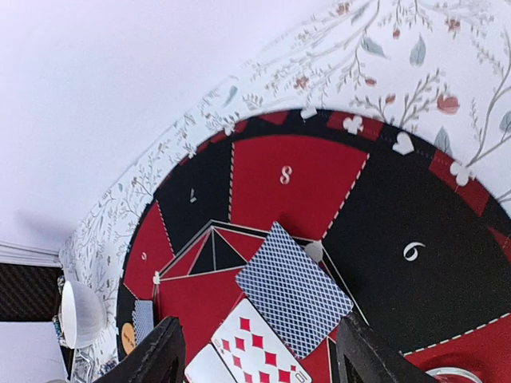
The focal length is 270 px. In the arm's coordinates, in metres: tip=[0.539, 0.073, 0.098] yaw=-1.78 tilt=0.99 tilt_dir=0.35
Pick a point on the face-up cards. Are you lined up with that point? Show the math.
Face-up cards: at (251, 345)
Going straight down, the gripper lands at: (342, 308)
Error right in the picture: about -0.076 m
Error up in the picture: about -0.031 m
Picture right, in the arm's axes = (cos(yaw), sin(yaw)) = (cos(-1.78), sin(-1.78)) = (-0.208, -0.978)
Picture up, in the arm's axes = (-sin(yaw), cos(yaw)) = (0.978, -0.208)
Move = error right * picture right + error up * picture up = -0.076 * (-0.208, -0.978) + (-0.031) * (0.978, -0.208) = (-0.015, 0.081) m
New position = tip + move = (0.539, 0.073) + (-0.015, 0.081) = (0.524, 0.154) m
Distance to move = sqrt((-0.015)^2 + 0.081^2) = 0.082 m
Lined up (within 0.02 m)? 0.082 >= 0.02, so no
